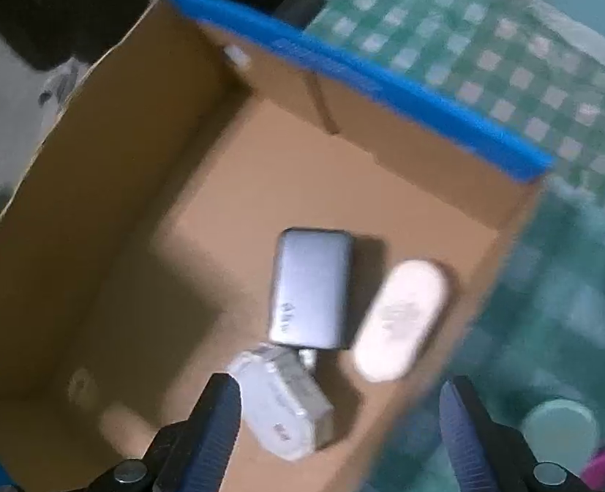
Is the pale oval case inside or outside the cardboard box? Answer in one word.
Inside
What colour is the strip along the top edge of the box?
The strip along the top edge is blue.
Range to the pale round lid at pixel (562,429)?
17.3 cm
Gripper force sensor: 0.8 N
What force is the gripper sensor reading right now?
The gripper force sensor reads 0.8 N.
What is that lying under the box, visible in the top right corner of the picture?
A checkered cloth
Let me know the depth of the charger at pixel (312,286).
23.8 cm
